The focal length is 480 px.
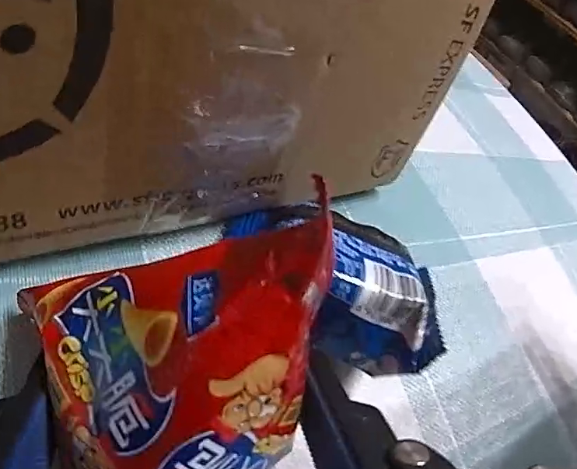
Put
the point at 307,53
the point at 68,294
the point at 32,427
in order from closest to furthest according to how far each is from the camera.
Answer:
the point at 32,427 < the point at 68,294 < the point at 307,53

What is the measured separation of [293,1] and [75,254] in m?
0.103

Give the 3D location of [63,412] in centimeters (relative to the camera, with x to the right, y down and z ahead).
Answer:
(-4.6, 3.8, 8.8)

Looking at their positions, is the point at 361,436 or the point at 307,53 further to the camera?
the point at 307,53

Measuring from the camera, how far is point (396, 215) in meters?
0.217

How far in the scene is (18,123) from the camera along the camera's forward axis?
0.097 metres

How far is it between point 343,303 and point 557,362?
0.148 metres

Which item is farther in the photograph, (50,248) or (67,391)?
(50,248)

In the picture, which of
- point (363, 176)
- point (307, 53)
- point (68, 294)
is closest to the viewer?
point (68, 294)

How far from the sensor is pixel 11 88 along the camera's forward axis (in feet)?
0.293

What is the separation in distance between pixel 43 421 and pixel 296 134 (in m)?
0.113

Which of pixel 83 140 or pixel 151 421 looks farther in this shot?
pixel 83 140

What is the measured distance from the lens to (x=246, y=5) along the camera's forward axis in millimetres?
106

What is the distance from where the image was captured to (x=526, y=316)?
0.205 metres

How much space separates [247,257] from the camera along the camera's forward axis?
93 millimetres

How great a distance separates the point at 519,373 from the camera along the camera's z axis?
18.0cm

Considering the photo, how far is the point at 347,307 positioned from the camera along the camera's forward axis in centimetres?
11.1

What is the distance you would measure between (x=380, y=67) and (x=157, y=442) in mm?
128

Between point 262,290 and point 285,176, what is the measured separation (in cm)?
8.5

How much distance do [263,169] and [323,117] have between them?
0.027m

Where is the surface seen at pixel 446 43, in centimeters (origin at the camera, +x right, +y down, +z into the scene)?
(6.0, -6.7, 15.7)

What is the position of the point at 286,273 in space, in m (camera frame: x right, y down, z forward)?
(0.000, 0.007, 0.090)

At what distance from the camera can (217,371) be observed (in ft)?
0.277
